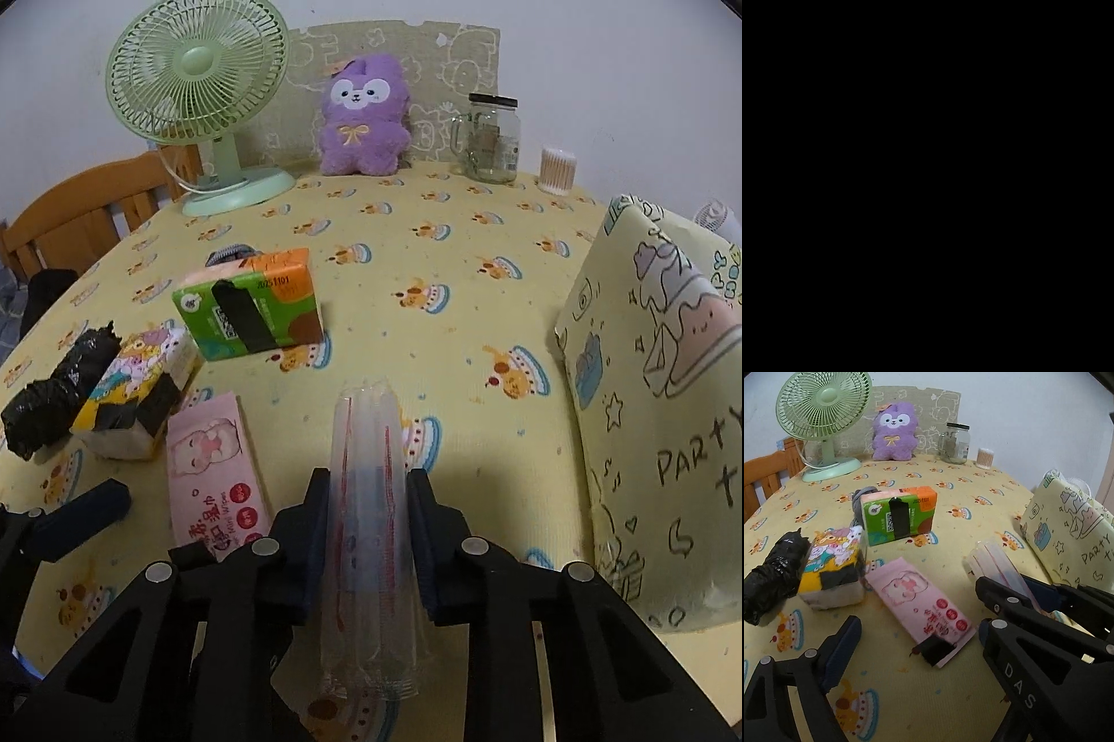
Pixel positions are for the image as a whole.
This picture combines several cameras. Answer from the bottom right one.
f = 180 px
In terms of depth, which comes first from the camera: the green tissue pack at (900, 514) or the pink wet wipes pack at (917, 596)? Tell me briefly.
The pink wet wipes pack is in front.
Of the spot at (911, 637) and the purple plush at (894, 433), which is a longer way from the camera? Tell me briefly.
The purple plush at (894, 433), by depth.
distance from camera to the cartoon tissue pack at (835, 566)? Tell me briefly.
Roughly 4.7 inches.
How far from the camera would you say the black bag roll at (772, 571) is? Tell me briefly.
Close to 3.9 inches.
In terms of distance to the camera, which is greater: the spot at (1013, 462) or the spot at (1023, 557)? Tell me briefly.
The spot at (1013, 462) is further away.
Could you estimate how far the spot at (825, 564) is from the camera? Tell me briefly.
4.7 inches or so.
